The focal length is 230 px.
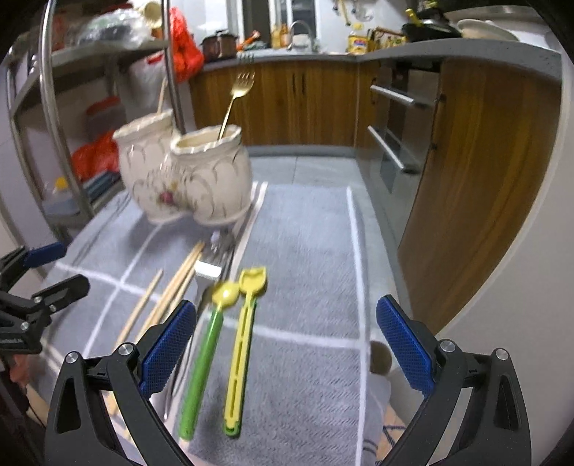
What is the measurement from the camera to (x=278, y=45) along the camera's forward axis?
1474mm

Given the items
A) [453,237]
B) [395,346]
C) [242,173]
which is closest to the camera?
[395,346]

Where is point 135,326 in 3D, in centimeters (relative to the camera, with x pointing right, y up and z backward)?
(-13.6, -8.3, -15.6)

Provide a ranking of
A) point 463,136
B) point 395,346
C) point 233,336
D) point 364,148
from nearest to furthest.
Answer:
point 395,346 → point 233,336 → point 463,136 → point 364,148

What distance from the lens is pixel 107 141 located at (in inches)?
19.27

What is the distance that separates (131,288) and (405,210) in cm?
74.7

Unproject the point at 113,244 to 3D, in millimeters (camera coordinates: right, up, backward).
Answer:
(-236, -15, -241)

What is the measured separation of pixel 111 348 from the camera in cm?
13.6

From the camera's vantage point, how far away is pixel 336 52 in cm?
141.1

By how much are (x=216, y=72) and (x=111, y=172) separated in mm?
1203

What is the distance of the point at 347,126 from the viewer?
56.69 inches

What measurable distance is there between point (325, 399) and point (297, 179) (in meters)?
1.342

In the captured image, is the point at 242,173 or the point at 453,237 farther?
the point at 453,237

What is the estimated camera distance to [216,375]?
0.131 m

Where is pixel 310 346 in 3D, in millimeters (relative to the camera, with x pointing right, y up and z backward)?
(17, -81, -146)

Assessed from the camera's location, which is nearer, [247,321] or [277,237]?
[247,321]

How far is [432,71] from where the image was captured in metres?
0.383

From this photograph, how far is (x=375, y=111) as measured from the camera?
0.950 meters

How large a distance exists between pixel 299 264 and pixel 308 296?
36mm

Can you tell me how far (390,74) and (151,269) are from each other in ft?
3.214

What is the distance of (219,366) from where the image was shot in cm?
13.6

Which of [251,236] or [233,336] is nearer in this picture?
[233,336]

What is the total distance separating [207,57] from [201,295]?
176.4 centimetres
